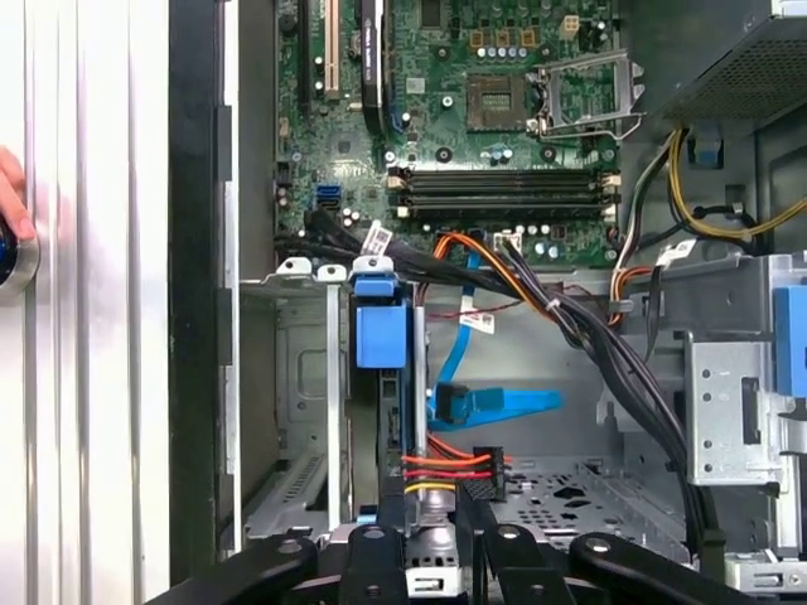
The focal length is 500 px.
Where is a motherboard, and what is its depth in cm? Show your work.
Location: (416, 122)
Edges: (279, 134), (607, 134)
Apparent size = 607 − 279 = 328 px
Actual size ≈ 23.1 cm
Distance from the camera = focal length × actual size ÷ apparent size = 500 × 23.1 ÷ 328 = 35.2 cm
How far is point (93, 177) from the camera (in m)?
0.380
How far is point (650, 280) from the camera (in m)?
0.296
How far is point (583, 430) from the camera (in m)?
0.372
